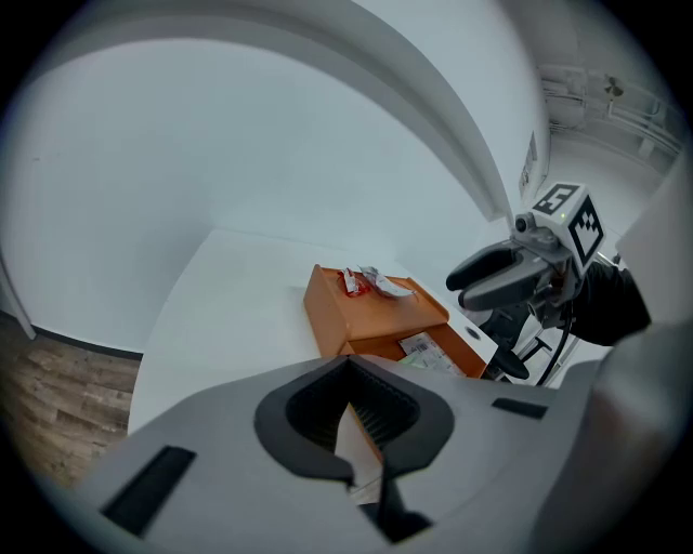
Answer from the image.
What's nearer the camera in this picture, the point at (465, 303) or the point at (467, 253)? The point at (465, 303).
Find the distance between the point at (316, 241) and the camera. Roughly 60.7 centimeters.
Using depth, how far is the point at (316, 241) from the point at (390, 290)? Roughly 41.9 centimeters.
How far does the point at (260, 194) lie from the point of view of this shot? Roughly 43.4 centimeters.
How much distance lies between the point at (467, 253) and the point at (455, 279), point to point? Roughly 144.6 centimeters.
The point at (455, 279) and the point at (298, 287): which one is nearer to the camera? The point at (455, 279).
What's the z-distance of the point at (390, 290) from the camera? Roughly 26.5 centimeters.
